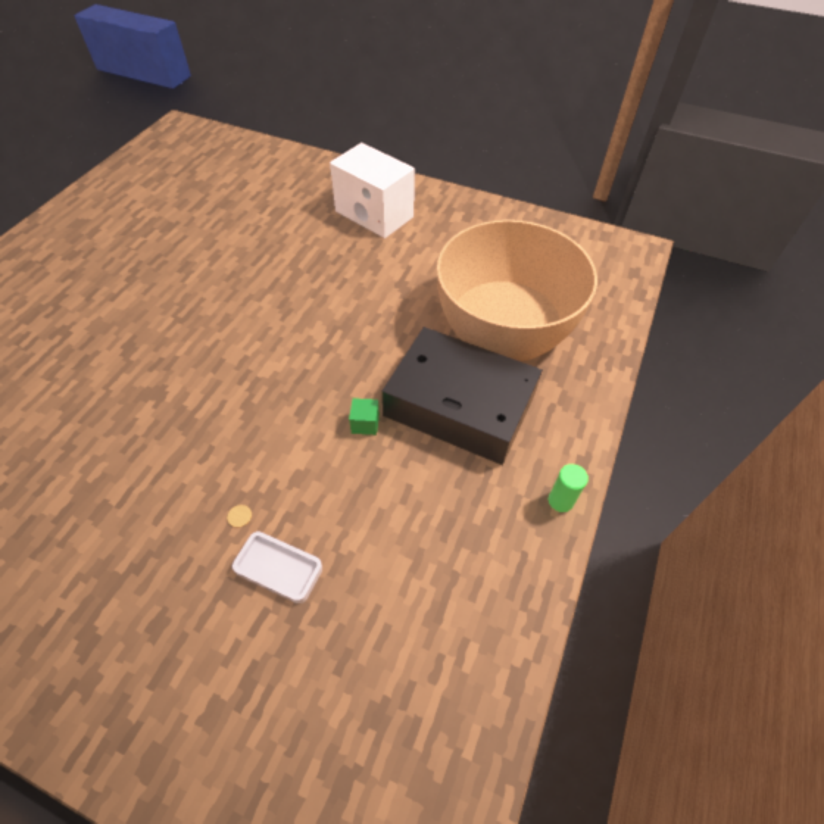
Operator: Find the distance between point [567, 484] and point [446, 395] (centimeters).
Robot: 16cm
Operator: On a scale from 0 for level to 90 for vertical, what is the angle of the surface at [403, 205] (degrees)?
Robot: 90°
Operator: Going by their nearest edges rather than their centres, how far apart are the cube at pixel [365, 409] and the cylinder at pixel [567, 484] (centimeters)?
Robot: 20cm
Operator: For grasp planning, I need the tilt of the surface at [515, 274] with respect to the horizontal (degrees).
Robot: 63°
